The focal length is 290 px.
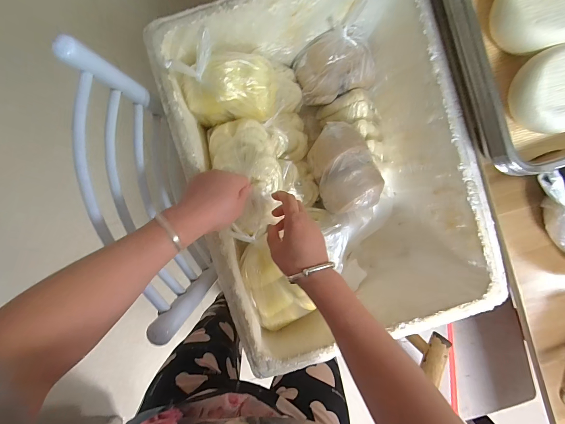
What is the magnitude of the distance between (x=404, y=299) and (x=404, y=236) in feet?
0.713

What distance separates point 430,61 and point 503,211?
0.261 m

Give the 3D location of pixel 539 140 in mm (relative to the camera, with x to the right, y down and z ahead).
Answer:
(368, -103, 412)

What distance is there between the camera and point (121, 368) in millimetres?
1216

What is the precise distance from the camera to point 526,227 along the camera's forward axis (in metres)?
0.446

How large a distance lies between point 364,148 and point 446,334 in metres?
0.563

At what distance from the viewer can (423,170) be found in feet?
1.816

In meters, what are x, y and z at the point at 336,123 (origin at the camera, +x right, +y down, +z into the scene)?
(0.109, -0.177, 0.576)

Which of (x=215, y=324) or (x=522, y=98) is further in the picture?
(x=215, y=324)

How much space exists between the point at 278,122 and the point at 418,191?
32.4 cm

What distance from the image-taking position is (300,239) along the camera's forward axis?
364mm

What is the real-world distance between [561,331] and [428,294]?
7.59 inches

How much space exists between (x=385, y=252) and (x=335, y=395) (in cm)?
35.2

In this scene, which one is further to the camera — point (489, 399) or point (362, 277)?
point (489, 399)

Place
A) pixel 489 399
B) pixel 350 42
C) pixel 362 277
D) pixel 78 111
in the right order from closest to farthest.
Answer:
pixel 78 111
pixel 350 42
pixel 362 277
pixel 489 399

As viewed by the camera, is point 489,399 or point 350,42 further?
point 489,399

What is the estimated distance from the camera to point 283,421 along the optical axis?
0.664ft

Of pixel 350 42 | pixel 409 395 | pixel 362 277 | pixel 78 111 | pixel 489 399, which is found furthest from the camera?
pixel 489 399

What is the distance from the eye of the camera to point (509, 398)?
77.6 cm

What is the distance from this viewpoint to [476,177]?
1.471ft

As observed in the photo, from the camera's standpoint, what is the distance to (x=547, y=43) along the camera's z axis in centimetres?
35.3

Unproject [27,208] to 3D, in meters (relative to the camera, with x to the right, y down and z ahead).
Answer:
(-1.315, -0.016, 1.481)

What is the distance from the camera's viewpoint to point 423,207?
0.593 metres
